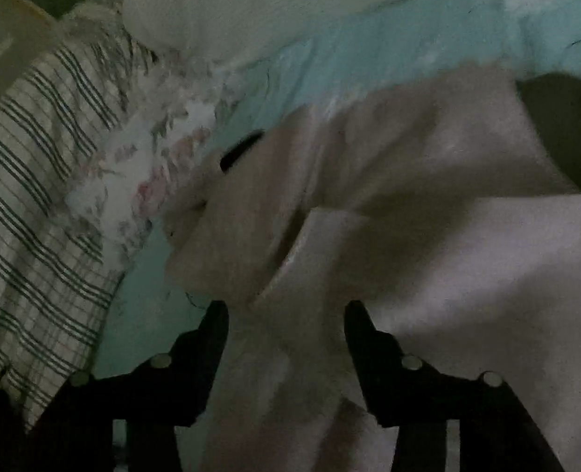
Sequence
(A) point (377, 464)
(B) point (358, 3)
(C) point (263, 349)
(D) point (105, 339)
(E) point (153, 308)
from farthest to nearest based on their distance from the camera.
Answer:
(D) point (105, 339) > (E) point (153, 308) > (B) point (358, 3) > (C) point (263, 349) > (A) point (377, 464)

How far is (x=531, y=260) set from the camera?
0.301ft

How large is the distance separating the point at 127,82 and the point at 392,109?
1.951 ft

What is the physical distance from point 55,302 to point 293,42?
0.596m

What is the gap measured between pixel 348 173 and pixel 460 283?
0.366 ft

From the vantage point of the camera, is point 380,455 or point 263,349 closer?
point 380,455

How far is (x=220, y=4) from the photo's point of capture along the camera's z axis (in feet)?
1.075

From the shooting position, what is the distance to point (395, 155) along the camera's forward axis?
0.166m

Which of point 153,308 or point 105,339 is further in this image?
point 105,339

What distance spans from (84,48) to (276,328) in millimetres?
659

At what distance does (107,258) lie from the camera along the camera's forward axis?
1.587 feet

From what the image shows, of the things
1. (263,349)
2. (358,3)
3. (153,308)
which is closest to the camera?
(263,349)

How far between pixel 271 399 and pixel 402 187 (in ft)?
0.479

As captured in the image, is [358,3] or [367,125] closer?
[367,125]

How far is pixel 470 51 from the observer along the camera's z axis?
156mm

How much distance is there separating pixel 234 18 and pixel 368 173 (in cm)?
37.5

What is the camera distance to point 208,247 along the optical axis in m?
0.219

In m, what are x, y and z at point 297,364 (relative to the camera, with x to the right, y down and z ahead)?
(0.005, 0.073, 0.153)

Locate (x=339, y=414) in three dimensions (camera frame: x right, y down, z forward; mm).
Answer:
(25, 87, 120)

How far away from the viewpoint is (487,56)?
0.471 ft

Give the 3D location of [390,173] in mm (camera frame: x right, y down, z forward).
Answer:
(61, -38, 164)

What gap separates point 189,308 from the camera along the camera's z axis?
0.923 ft

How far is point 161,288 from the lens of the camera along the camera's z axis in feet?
1.149
